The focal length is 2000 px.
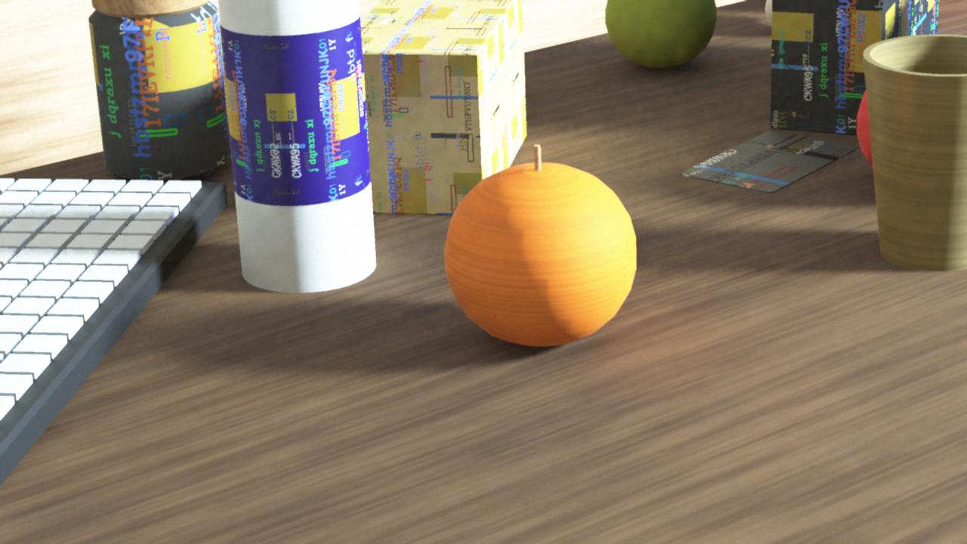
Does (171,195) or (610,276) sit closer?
(610,276)

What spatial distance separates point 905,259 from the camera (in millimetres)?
868

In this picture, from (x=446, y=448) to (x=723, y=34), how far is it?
1.943 feet

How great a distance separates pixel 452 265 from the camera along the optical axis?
787 mm

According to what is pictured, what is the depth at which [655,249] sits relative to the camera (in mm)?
901

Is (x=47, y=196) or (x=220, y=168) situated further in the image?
(x=220, y=168)

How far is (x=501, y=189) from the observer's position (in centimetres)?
78.0

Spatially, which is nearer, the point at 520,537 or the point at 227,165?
the point at 520,537

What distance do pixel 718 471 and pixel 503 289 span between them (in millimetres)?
121

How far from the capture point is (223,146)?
3.354 ft

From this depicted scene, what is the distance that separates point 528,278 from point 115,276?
0.19 metres

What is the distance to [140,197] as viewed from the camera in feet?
3.10

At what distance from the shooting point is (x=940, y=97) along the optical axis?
82.6 centimetres

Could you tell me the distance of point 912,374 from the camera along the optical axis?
76.5cm

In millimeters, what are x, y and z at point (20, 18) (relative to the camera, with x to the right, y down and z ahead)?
(-324, -177, 1396)

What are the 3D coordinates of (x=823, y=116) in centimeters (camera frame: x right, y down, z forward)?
(17.9, -8.2, 104.9)

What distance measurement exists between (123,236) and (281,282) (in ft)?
0.26

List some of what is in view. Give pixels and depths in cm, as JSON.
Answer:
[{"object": "box", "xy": [441, 99], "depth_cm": 93.4}]
